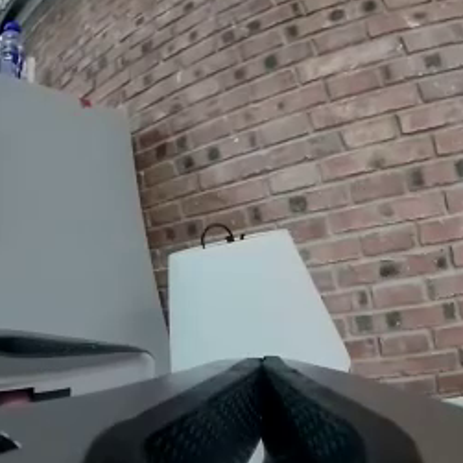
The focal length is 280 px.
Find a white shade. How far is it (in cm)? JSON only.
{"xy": [244, 296], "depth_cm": 24.5}
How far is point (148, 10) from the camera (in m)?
0.736
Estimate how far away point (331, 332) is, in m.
0.273
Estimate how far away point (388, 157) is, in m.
0.540
